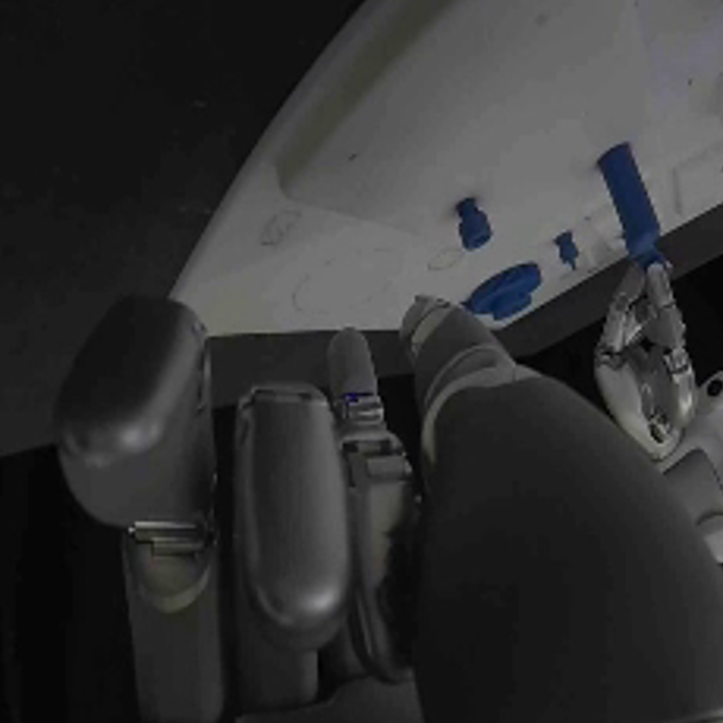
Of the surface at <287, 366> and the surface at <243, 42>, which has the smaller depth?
The surface at <243, 42>
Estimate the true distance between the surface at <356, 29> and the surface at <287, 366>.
0.25 m
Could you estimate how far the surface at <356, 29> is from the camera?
0.10 m
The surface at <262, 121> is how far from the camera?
0.13 m
